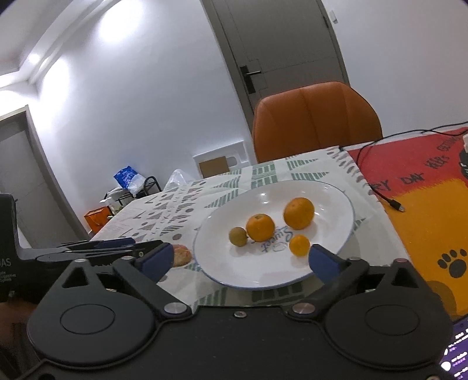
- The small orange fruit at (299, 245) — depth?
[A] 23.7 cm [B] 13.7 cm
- [A] 23.7 cm
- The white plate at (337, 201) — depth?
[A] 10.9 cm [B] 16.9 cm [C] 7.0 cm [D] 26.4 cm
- [D] 26.4 cm
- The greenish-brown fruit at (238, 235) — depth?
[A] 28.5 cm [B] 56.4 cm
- [A] 28.5 cm
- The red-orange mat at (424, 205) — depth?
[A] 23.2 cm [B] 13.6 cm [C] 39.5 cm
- [A] 23.2 cm
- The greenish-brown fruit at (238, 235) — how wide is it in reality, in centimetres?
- 2.5 cm
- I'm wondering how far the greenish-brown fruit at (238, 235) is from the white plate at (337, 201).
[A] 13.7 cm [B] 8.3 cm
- [A] 13.7 cm
